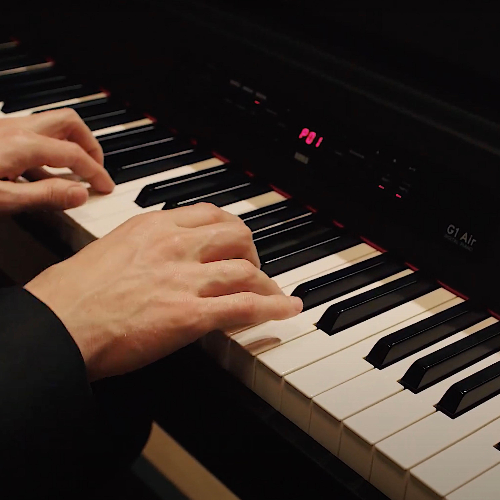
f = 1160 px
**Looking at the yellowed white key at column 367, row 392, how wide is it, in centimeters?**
I'd say 1.8 cm.

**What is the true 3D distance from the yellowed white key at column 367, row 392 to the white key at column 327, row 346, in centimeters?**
I'd say 4.7 cm.

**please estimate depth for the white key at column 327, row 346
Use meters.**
Depth: 0.714 m.

